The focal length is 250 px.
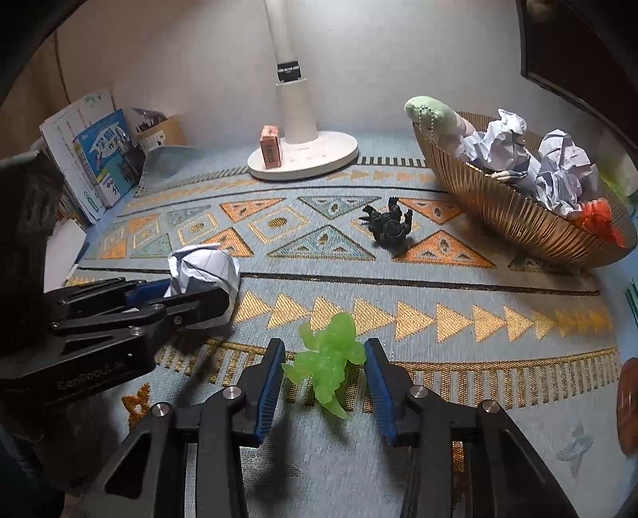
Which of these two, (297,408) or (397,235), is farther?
(397,235)

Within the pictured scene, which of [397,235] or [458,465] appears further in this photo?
[397,235]

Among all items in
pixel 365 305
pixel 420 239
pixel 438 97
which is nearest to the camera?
pixel 365 305

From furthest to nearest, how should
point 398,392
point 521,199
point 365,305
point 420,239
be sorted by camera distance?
point 420,239, point 365,305, point 521,199, point 398,392

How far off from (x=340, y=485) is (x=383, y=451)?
28 millimetres

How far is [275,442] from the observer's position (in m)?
0.108

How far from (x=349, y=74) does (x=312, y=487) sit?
47.3cm

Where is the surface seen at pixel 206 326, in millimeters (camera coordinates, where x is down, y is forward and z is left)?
(29, 147, 76)

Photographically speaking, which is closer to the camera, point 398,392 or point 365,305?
point 398,392

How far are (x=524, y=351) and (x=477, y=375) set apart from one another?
0.042 meters

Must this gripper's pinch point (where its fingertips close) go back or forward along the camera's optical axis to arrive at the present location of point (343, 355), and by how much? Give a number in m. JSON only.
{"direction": "back", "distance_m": 0.020}

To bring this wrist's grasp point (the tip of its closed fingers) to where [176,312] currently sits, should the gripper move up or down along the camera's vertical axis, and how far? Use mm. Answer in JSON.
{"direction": "up", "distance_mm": 21}

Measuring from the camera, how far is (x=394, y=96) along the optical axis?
0.297 meters

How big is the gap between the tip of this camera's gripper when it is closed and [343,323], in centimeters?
2.3

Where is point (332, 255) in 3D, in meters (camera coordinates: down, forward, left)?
(-0.021, 0.188, -0.008)

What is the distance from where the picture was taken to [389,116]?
0.325 meters

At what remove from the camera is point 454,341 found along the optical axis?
0.130 meters

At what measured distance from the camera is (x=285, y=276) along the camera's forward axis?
181 mm

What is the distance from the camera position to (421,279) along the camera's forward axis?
0.162 metres

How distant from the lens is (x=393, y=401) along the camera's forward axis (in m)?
0.073

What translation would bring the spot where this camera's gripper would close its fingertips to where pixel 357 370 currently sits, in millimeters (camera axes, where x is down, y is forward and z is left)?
(13, 0, -19)

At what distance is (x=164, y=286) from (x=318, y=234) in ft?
0.424

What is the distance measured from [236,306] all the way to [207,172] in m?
0.305

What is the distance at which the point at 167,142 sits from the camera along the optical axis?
34.6 centimetres

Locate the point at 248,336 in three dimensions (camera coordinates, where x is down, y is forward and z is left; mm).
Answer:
(36, 152, 48)

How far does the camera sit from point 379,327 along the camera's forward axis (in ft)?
0.474

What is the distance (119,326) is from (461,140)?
0.906 feet
